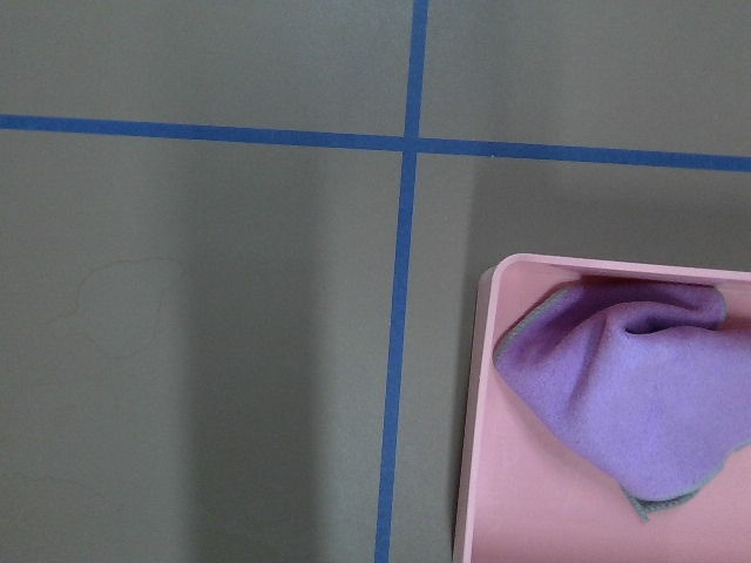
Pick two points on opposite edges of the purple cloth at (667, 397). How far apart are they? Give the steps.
Actual span: about 14.7 cm
Opposite edges: (568, 287), (724, 460)
Span in the image = sqrt((724 - 568)^2 + (460 - 287)^2) = 233 px
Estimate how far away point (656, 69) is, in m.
0.364
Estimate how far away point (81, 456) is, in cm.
39.1
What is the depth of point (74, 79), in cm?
37.7
